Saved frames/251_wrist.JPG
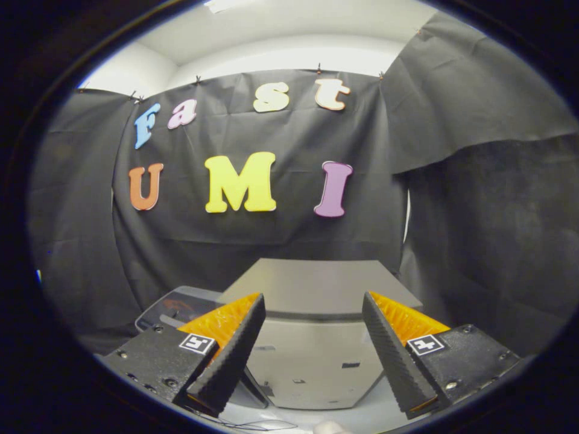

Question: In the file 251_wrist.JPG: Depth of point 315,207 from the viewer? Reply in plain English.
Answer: The estimated depth of point 315,207 from the camera is 898 mm.

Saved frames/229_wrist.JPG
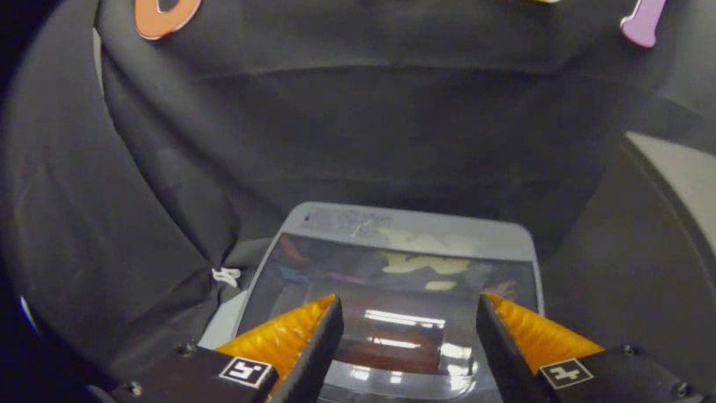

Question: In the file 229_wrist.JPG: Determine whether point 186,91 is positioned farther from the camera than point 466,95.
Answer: yep

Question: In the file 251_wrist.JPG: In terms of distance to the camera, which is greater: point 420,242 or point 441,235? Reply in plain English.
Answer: Of the pair point 420,242 and point 441,235, the one farther out is point 420,242.

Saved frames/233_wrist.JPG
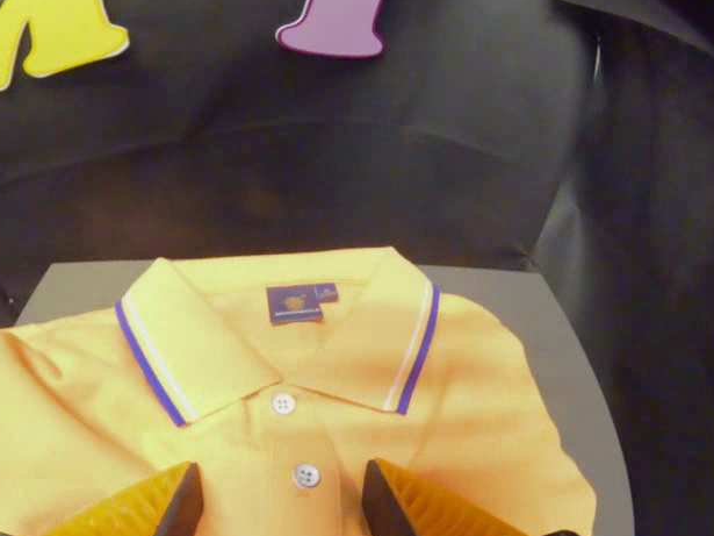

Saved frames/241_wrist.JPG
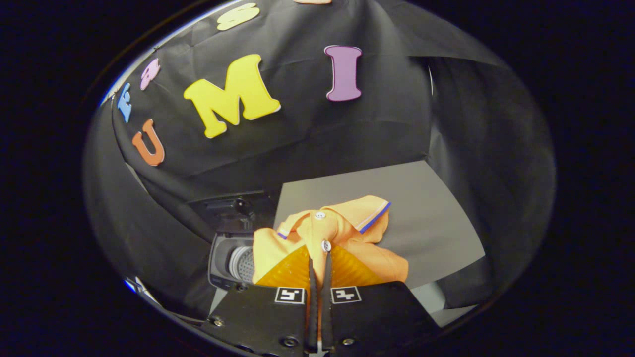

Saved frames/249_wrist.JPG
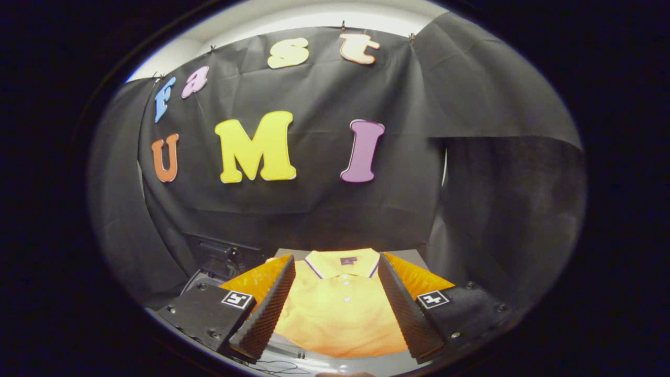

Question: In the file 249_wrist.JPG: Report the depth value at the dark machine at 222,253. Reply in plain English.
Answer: Measured from the camera, the dark machine at 222,253 is 383 mm away.

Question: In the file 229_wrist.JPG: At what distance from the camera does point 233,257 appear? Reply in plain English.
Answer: Along the camera's viewing axis, point 233,257 is 980 mm out.

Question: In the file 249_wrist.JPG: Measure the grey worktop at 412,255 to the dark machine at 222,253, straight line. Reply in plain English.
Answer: The distance separating the grey worktop at 412,255 and the dark machine at 222,253 is roughly 543 mm.

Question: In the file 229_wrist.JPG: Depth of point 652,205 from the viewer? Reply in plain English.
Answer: Seen from the camera, point 652,205 lies at a depth of 137 mm.

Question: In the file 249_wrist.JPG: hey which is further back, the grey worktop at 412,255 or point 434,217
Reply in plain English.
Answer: Of the grey worktop at 412,255 and point 434,217, the more distant from the viewpoint is point 434,217.

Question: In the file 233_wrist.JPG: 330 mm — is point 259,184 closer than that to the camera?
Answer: nope

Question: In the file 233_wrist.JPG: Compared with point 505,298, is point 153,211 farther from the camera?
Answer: yep

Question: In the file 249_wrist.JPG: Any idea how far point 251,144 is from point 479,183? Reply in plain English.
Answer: Going straight from point 251,144 to point 479,183 covers 849 mm.

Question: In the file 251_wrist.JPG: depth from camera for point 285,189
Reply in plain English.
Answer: The depth of point 285,189 is 895 mm.

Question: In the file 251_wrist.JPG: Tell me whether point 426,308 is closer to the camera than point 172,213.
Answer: yep

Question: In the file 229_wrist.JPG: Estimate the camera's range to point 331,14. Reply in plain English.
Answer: Seen from the camera, point 331,14 lies at a depth of 405 mm.

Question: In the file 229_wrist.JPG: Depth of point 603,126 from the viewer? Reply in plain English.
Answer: The distance from the camera to point 603,126 is 439 mm.

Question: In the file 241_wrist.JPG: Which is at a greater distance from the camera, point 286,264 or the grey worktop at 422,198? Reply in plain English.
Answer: For point 286,264 versus the grey worktop at 422,198, the deeper object is the grey worktop at 422,198.

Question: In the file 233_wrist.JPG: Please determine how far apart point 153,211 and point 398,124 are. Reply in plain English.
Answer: Straight-line distance, point 153,211 to point 398,124: 398 mm.

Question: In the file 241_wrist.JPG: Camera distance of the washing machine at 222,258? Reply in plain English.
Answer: Relative to the camera, the washing machine at 222,258 sits at a depth of 475 mm.

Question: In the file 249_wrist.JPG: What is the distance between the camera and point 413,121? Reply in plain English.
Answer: The depth of point 413,121 is 567 mm.

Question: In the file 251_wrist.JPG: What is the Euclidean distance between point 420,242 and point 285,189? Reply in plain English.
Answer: The distance from point 420,242 to point 285,189 is 661 mm.

